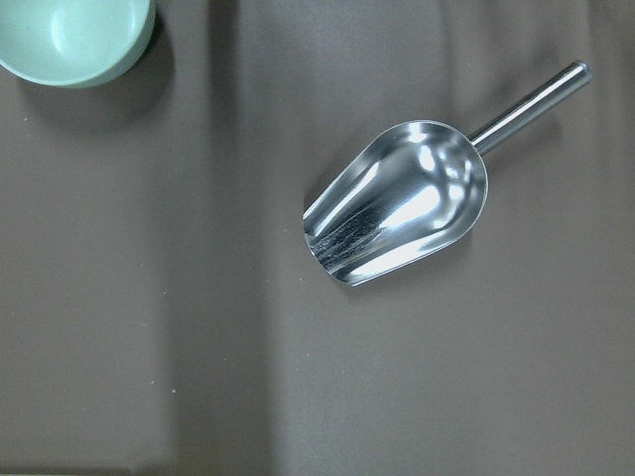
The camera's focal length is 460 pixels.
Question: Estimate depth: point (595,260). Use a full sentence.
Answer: In this image, the depth of point (595,260) is roughly 37.4 cm.

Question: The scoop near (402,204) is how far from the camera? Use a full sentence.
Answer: The range from the camera to the scoop near (402,204) is 36.0 cm.

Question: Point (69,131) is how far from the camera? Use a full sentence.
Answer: Seen from the camera, point (69,131) lies at a depth of 38.7 cm.

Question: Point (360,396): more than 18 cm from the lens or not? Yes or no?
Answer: Yes.

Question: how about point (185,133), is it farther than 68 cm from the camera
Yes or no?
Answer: No.

